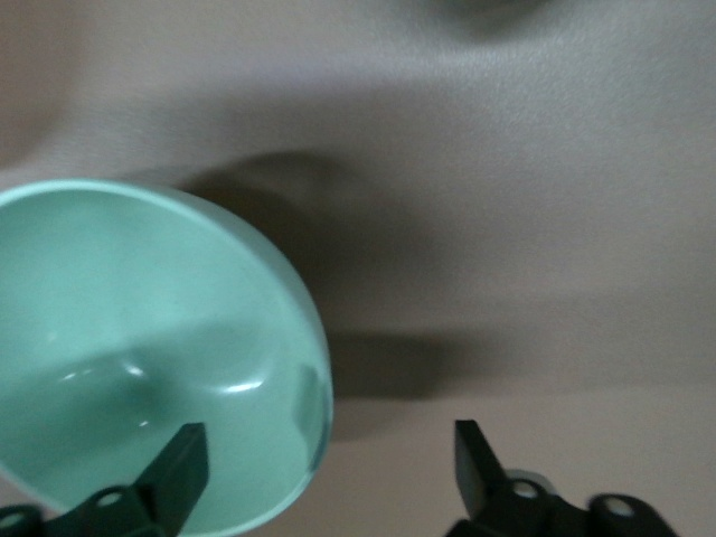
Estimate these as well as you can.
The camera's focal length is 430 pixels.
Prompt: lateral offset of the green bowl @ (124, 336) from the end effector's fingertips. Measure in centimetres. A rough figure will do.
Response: Left by 9 centimeters.

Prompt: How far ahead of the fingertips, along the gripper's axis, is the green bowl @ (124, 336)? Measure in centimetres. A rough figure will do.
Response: 3 centimeters.

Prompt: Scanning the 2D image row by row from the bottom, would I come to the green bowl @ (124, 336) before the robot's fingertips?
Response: No.

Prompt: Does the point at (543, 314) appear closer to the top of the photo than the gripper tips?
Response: Yes.

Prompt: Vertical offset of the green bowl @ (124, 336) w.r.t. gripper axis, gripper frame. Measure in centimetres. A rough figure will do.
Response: Up by 3 centimeters.

